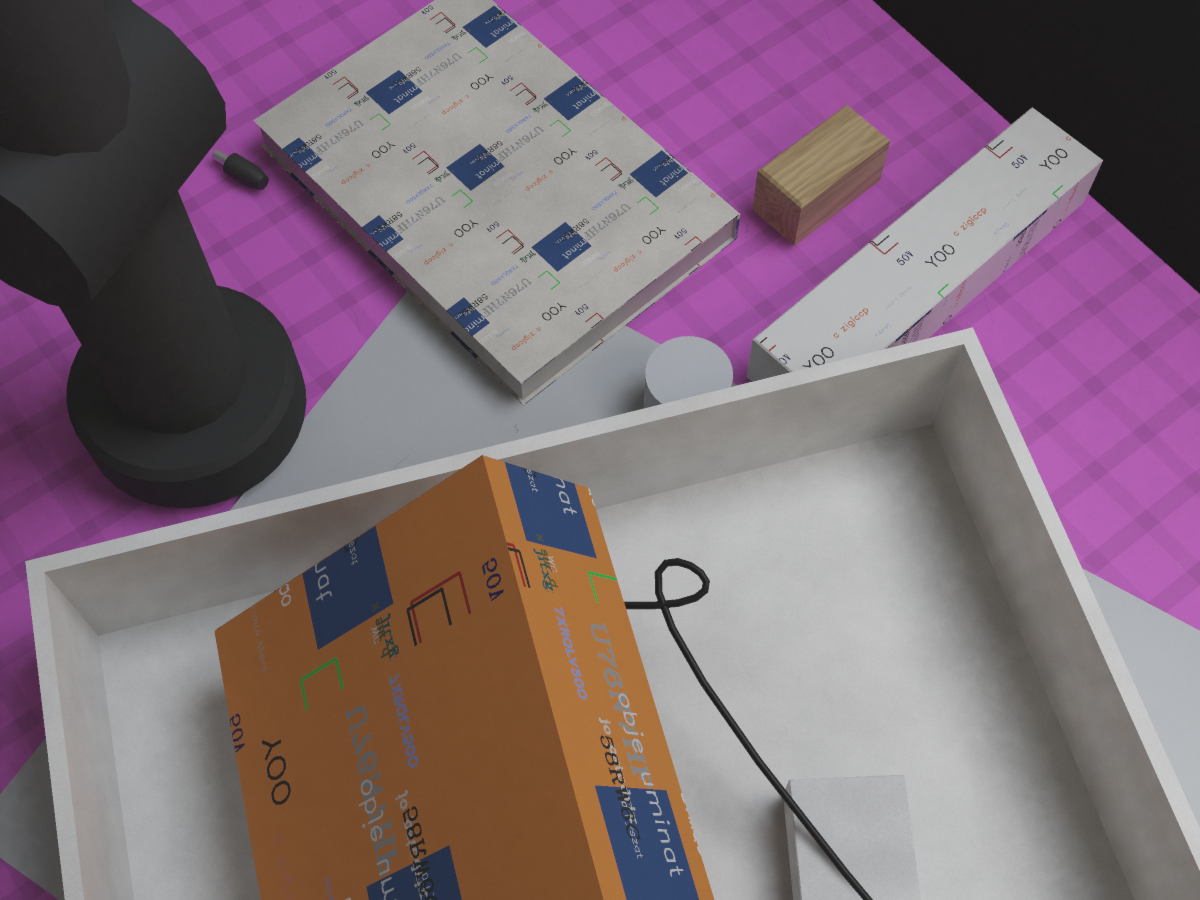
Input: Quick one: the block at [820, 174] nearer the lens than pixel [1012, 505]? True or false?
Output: false
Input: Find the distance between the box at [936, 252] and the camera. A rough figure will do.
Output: 72 centimetres
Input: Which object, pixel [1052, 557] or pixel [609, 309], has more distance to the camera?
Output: pixel [609, 309]
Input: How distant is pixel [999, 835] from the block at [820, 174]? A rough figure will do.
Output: 32 centimetres
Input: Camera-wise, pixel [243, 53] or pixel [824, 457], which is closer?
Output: pixel [824, 457]
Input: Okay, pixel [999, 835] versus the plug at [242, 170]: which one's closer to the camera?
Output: pixel [999, 835]
